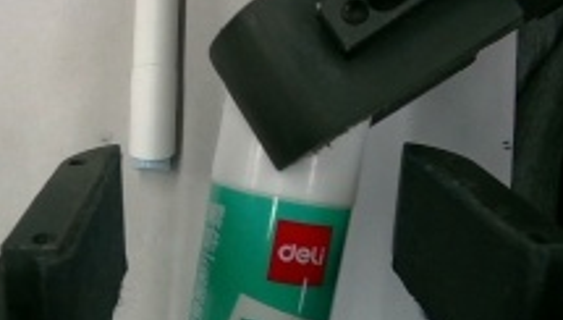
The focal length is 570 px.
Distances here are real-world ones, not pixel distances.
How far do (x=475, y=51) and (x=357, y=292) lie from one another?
0.333 ft

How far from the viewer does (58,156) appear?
0.156m

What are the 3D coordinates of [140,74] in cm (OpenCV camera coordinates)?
(-4.0, -2.4, 15.6)

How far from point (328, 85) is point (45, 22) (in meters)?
0.115

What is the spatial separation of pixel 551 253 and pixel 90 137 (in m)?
0.124

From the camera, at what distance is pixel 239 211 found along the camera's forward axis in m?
0.090

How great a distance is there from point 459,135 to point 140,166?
0.315ft

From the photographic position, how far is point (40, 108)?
15.7 cm

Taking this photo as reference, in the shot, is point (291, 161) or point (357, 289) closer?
point (291, 161)

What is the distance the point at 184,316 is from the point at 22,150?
0.065m

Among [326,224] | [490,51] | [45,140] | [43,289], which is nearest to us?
[43,289]

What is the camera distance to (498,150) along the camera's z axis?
18.2cm

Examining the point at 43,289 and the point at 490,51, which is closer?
the point at 43,289

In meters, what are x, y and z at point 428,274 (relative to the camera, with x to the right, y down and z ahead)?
(0.023, 0.018, 0.094)

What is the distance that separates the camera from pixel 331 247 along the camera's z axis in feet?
0.304

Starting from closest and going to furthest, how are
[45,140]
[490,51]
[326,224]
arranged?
[326,224]
[45,140]
[490,51]

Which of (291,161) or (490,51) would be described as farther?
(490,51)

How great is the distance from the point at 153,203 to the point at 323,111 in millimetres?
92

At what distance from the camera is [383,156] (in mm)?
174

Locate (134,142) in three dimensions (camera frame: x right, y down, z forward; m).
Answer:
(-0.040, -0.005, 0.152)

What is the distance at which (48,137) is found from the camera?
0.156m

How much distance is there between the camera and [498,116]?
182 millimetres

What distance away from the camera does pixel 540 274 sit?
7.1 cm
